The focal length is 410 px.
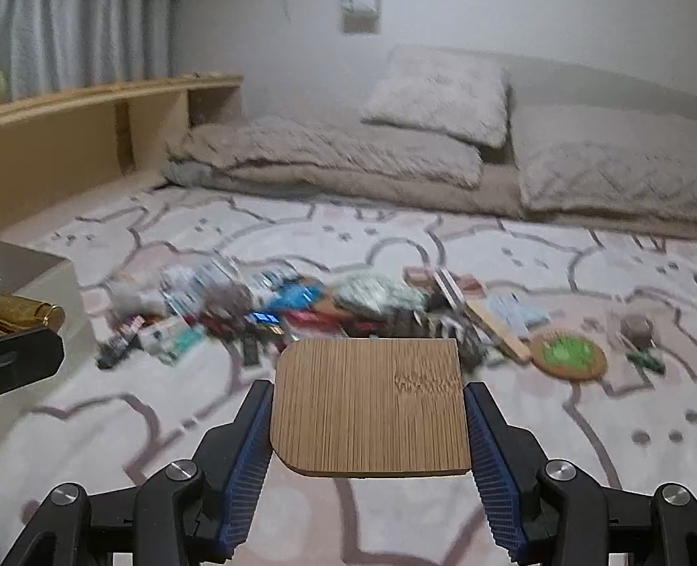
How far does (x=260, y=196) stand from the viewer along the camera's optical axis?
0.983m

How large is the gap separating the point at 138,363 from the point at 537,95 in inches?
49.81

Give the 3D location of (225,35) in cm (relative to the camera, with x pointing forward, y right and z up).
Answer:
(129.0, -46.9, 91.6)

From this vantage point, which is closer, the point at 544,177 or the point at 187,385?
the point at 187,385

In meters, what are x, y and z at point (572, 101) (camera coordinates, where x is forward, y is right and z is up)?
(1.077, 0.699, 0.577)

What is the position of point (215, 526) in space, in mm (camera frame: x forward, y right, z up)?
(67, -26, -46)

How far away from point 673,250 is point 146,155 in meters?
1.476

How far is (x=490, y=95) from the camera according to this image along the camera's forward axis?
3.227ft

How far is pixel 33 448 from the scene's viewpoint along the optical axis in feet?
0.898

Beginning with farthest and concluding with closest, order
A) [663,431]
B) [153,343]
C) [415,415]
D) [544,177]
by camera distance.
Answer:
1. [544,177]
2. [153,343]
3. [663,431]
4. [415,415]

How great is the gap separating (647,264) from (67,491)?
0.835 metres

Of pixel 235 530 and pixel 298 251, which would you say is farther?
pixel 298 251

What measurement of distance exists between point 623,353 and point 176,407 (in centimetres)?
49.6

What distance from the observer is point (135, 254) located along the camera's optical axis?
67.9cm

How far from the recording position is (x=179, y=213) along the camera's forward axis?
86.0 centimetres

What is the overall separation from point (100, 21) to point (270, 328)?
1245 millimetres

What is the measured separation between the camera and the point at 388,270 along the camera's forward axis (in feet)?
2.060

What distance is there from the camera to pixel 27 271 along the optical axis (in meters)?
0.396

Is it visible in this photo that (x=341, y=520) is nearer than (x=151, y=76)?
Yes

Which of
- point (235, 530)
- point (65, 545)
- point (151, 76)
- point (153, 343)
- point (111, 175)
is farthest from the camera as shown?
point (151, 76)

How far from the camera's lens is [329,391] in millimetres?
113

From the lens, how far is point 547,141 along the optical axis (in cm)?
91.1

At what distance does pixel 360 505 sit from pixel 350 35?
4.417ft
